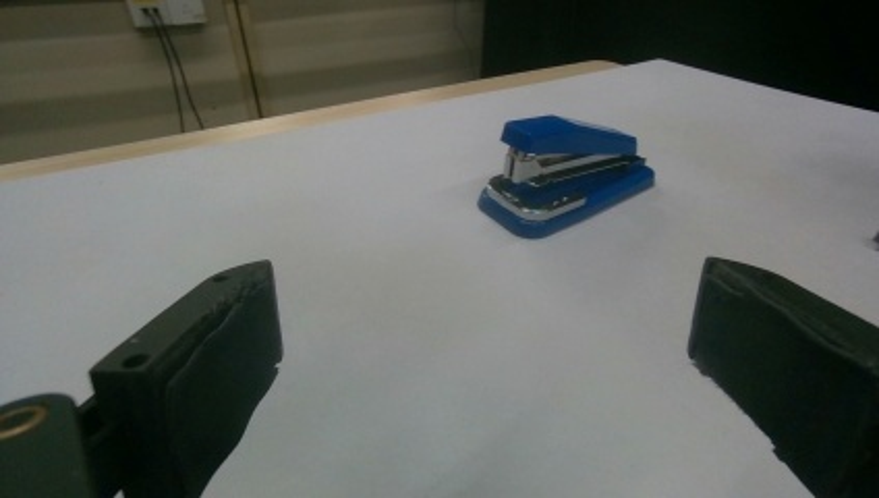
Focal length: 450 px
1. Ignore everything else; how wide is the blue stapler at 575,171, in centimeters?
7 cm
